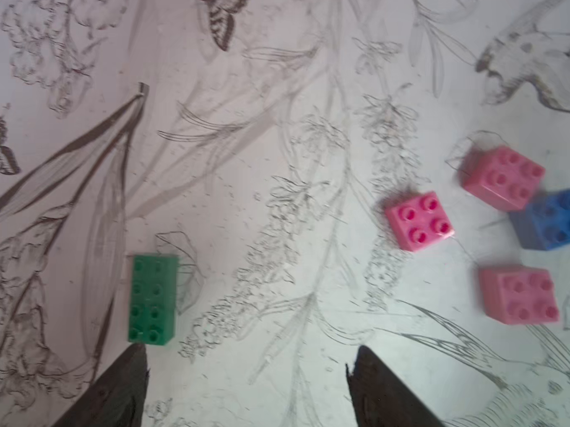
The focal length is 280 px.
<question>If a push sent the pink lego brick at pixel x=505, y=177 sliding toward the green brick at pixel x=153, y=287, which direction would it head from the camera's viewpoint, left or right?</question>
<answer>left</answer>
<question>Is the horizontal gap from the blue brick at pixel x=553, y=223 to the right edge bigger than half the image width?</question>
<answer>no</answer>
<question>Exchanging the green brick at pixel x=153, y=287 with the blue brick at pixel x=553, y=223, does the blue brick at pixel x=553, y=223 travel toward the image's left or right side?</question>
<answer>left</answer>
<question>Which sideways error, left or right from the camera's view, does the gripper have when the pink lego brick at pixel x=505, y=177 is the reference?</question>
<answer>left</answer>
